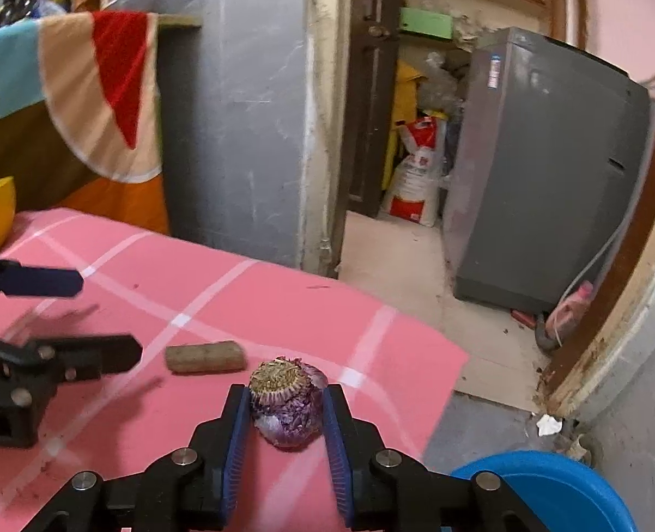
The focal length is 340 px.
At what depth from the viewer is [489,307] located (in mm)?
1016

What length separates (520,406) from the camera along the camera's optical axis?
70.3 centimetres

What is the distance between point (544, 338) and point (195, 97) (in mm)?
1114

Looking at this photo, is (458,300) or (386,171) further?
(386,171)

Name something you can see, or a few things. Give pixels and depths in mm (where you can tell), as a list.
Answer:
- pink cloth (263, 303): 198 mm
- round blue tub (574, 521)
- short brown stick (206, 359): 144 mm
- onion scrap (287, 404): 114 mm

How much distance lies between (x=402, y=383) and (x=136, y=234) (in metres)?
0.240

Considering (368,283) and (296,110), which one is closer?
(296,110)

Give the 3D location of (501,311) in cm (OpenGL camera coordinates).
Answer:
(58.7, -13.2, -100.7)

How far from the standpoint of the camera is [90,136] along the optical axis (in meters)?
0.353

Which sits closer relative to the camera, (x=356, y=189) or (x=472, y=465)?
(x=472, y=465)

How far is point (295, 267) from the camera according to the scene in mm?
702

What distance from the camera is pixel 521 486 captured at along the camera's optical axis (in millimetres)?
199

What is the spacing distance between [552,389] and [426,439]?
80.1cm

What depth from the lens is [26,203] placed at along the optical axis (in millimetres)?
298

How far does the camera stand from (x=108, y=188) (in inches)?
16.28

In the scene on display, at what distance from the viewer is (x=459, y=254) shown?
100.0 cm

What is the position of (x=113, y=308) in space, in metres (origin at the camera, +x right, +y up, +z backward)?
(-0.135, -0.024, -0.181)

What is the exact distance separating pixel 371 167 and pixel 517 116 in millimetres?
725
